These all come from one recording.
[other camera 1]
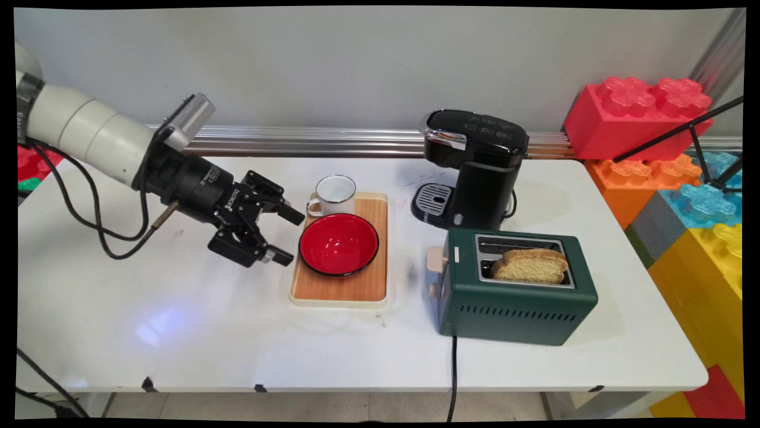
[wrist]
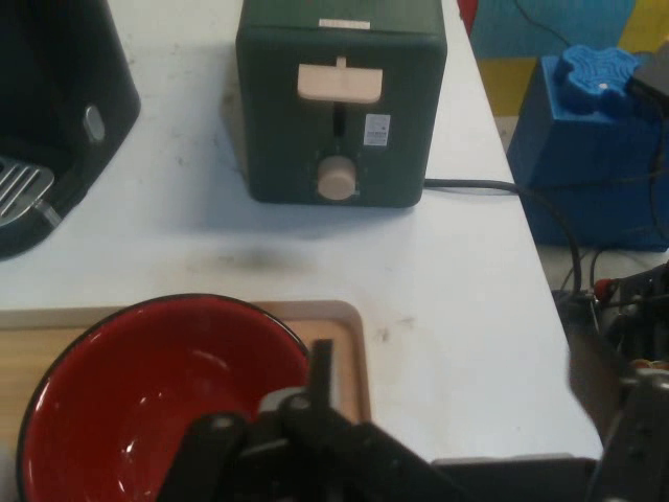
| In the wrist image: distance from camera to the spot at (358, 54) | 379mm |
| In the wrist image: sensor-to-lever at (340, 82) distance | 369mm |
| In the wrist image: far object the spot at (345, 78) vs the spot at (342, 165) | The spot at (342, 165) |
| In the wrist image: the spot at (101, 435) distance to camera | 364mm |
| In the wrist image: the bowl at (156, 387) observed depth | 387mm |
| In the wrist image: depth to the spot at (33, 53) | 412mm |
